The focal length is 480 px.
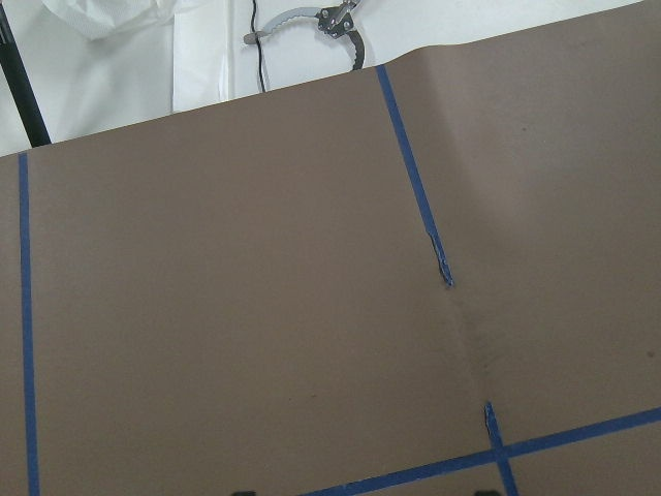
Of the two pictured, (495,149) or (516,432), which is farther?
(495,149)

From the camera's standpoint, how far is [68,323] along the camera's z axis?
1.529ft

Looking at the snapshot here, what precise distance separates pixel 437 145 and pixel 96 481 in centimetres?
44.8

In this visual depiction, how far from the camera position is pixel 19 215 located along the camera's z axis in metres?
0.51

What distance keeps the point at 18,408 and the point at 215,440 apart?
192 mm

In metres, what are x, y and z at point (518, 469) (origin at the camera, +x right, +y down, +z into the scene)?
(0.156, 0.182, 0.399)

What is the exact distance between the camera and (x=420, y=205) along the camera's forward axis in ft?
1.55

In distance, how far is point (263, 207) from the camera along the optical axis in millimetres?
485

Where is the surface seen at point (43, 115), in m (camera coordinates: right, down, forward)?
(-0.391, -0.185, 0.653)

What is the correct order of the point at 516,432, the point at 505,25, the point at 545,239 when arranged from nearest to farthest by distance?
the point at 516,432 → the point at 545,239 → the point at 505,25

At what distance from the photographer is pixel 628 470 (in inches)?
15.41

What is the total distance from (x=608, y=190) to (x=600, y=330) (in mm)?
136

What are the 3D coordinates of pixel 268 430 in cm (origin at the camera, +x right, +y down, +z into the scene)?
(-5.5, 15.8, 42.3)

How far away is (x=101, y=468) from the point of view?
425mm

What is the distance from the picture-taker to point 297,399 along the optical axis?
16.88 inches

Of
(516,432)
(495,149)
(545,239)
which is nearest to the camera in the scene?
(516,432)

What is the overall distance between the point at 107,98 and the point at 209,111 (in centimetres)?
22.2

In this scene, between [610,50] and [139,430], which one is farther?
[610,50]

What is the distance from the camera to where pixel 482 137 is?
0.49 metres

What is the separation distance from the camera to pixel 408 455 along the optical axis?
1.340ft

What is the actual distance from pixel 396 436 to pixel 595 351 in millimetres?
190

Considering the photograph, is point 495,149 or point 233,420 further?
point 495,149

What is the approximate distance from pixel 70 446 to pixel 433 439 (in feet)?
1.06
